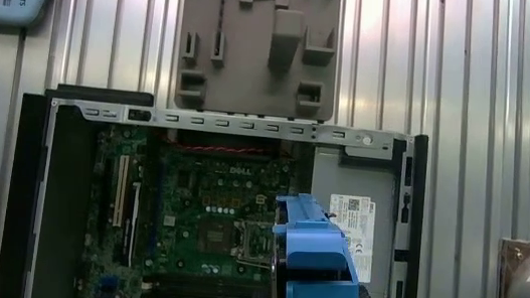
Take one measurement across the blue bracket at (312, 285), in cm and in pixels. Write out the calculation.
Actual span ≈ 2.1 cm
Opposite edges: (285, 288), (357, 282)
Apparent span = √((357 - 285)² + (288 - 282)²) = 72 px
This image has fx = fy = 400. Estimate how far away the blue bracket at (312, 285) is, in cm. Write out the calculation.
Distance from the camera = focal length × actual span / apparent span = 400 × 2.1 / 72 = 11.7 cm
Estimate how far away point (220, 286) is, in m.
0.486
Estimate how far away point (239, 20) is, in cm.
52.8
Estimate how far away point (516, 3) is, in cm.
56.8
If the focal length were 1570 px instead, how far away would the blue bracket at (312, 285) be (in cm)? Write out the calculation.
Distance from the camera = focal length × actual span / apparent span = 1570 × 2.1 / 72 = 45.8 cm
